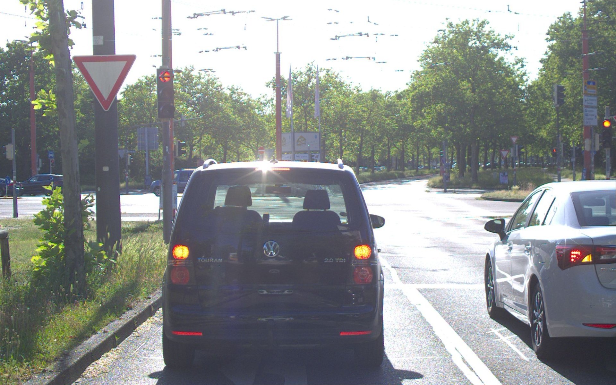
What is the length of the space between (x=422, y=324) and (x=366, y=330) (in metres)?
3.32

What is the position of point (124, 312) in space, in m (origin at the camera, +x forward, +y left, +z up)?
(11.03, 1.82, -1.23)

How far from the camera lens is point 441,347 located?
969cm

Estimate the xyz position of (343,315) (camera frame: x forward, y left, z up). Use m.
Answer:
(7.96, -0.27, -0.91)

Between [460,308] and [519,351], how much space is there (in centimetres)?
302

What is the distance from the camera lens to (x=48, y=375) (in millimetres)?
7649

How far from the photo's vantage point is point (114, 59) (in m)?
14.5

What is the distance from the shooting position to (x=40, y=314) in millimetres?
10437

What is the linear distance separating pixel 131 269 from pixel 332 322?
20.9ft

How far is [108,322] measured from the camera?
406 inches

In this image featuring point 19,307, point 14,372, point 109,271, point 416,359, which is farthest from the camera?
point 109,271

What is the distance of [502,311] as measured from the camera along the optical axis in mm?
11524

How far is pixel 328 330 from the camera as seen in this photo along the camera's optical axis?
7923mm

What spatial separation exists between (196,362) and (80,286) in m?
3.88

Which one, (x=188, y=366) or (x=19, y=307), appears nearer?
(x=188, y=366)

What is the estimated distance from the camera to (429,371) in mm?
8563

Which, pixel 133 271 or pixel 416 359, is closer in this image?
pixel 416 359

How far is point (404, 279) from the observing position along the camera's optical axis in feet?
53.4

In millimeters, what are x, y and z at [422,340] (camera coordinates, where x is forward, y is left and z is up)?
(10050, -1060, -1379)

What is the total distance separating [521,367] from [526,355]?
52 cm

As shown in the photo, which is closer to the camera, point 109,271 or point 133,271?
point 109,271

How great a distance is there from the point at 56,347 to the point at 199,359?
1114 mm

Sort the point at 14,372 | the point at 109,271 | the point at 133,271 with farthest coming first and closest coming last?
1. the point at 133,271
2. the point at 109,271
3. the point at 14,372
